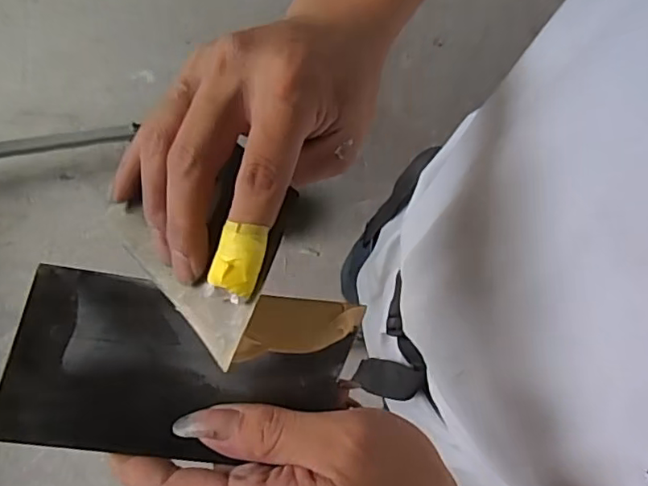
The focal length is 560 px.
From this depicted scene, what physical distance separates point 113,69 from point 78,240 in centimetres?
51.7

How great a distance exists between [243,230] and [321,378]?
7.8cm

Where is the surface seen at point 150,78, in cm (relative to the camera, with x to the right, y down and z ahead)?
(-48.6, -46.0, 157.7)

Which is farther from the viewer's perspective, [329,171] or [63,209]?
[63,209]

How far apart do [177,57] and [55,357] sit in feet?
5.276

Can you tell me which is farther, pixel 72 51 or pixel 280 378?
pixel 72 51

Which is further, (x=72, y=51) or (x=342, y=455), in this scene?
(x=72, y=51)

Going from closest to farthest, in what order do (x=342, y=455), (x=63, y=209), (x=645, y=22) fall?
(x=342, y=455)
(x=645, y=22)
(x=63, y=209)

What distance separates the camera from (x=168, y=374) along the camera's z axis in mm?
241

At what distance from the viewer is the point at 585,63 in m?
0.259

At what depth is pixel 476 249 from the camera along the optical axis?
32.6 centimetres

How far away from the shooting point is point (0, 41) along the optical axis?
1.515m

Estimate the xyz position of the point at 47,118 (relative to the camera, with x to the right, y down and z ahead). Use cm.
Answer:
(-75.3, -33.8, 153.1)

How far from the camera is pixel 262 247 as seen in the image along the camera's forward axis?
0.722 feet

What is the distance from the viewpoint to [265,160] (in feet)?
0.718

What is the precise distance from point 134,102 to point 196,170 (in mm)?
1470

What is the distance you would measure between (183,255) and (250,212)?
0.123 ft

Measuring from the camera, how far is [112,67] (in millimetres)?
1621

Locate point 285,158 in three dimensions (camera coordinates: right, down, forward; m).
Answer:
(-0.015, -0.033, 0.222)

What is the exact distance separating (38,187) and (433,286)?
1351 mm

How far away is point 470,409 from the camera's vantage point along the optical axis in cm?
37.2

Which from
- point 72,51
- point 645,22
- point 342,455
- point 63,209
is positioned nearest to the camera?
point 342,455

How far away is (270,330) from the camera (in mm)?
251
